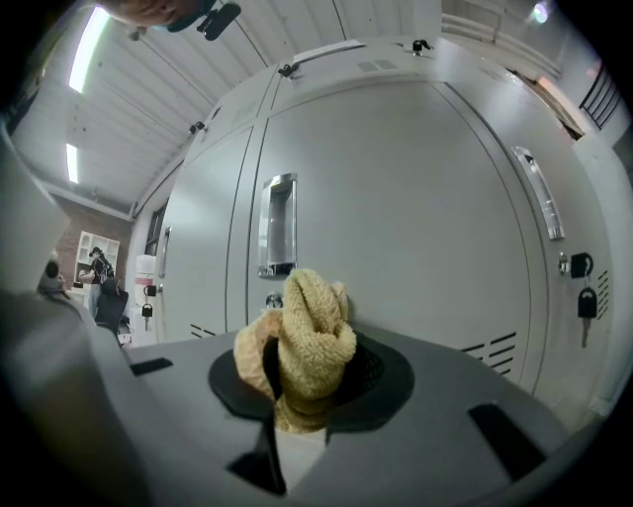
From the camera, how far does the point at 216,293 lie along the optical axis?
155 millimetres

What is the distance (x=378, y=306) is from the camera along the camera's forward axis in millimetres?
99

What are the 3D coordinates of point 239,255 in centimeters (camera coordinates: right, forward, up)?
(-8.2, 15.2, -0.6)

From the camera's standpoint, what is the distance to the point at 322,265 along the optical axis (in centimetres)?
11.9

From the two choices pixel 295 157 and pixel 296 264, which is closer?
pixel 296 264

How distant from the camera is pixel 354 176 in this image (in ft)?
0.413

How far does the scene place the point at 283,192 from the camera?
0.149 m

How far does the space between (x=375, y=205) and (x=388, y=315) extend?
85 mm

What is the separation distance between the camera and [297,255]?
0.423ft

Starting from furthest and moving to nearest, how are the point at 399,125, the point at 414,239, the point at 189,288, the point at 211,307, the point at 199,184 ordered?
the point at 199,184 → the point at 189,288 → the point at 211,307 → the point at 399,125 → the point at 414,239

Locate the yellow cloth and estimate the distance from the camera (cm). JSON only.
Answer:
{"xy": [303, 333], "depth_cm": 6.3}

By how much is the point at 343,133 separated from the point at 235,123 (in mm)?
272

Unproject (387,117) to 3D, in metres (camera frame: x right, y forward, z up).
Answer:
(0.081, 0.127, 0.151)

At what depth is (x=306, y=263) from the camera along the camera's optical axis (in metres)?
0.125

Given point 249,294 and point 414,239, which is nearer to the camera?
point 414,239

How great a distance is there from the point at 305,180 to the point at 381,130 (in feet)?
0.327

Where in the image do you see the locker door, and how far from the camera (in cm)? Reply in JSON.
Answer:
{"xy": [415, 218], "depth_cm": 10.2}

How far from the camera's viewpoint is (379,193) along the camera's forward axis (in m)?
0.115

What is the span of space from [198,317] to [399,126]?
333 mm
